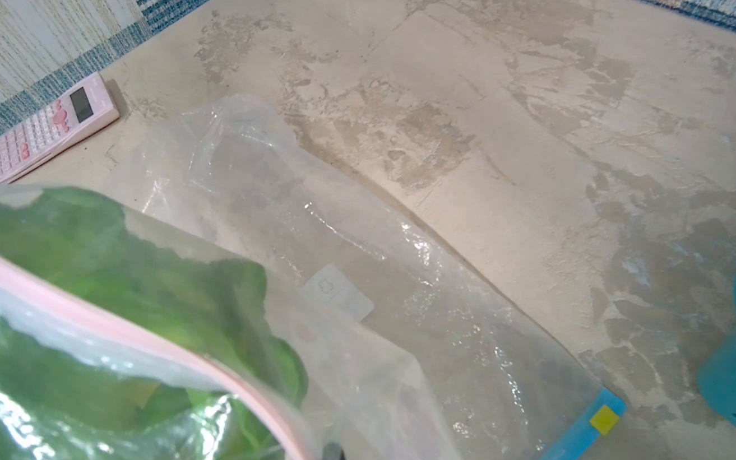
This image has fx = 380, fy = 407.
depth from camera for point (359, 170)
Around 13.5 in.
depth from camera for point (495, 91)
Around 15.0 in.
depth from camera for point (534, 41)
Around 16.2 in.
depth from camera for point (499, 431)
Around 9.1 in.
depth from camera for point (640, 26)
Around 16.1 in.
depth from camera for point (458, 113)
Around 14.6 in.
